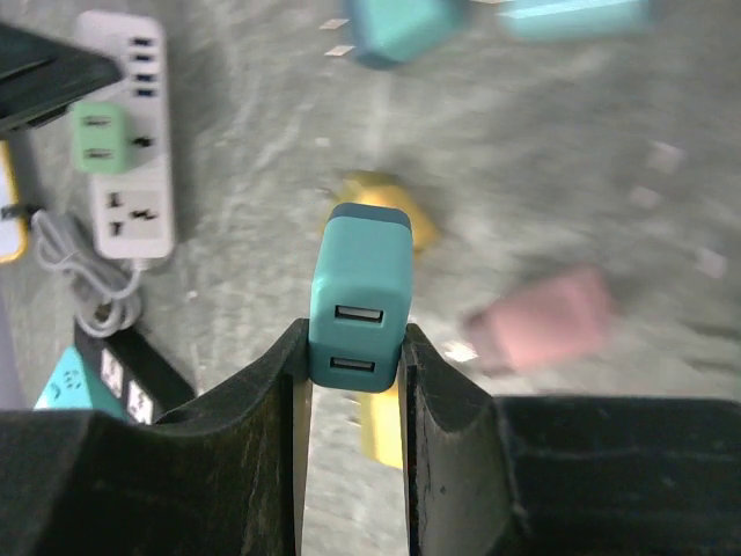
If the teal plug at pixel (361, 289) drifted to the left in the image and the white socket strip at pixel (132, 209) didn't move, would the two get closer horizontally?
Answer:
yes
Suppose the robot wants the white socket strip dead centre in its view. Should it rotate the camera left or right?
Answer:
left
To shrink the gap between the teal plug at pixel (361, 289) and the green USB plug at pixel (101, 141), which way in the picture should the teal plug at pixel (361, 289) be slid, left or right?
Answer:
left
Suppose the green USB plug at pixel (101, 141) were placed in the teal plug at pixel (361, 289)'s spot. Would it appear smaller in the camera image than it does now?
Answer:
no
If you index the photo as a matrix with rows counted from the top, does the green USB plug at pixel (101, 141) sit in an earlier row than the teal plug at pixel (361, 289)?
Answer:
yes
